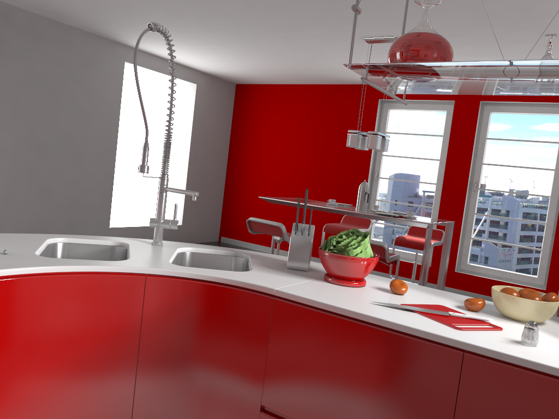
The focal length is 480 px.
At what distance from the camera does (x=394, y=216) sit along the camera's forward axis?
164 inches

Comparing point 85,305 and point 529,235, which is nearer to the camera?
point 85,305

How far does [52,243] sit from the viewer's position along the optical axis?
1.99 metres

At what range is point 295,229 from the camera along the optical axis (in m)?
1.98

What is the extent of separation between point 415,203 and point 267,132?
8.37 ft

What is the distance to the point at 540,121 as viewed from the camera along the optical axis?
5604 millimetres

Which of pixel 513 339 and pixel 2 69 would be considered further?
pixel 2 69

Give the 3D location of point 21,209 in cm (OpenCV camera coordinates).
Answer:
(-278, 0, 521)

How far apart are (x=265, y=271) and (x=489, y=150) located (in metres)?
4.93

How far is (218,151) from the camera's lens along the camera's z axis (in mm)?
7756

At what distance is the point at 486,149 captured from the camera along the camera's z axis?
5.92 metres

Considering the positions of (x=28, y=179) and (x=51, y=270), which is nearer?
(x=51, y=270)

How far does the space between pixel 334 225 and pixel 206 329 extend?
12.9 feet

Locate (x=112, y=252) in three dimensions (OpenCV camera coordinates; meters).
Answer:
(-0.72, 0.19, 2.10)

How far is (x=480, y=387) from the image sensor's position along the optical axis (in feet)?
4.07

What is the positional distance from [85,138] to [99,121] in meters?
0.28

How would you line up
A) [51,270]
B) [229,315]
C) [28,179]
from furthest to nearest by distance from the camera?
1. [28,179]
2. [229,315]
3. [51,270]

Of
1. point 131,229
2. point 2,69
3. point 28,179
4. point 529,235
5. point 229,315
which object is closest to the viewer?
point 229,315

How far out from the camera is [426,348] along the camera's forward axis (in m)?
1.32

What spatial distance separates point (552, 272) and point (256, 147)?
4.41 metres

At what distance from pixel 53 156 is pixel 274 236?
9.57 feet

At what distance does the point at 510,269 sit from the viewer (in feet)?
19.0

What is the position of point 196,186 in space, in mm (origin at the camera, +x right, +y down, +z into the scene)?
(-1279, -348, 7438)
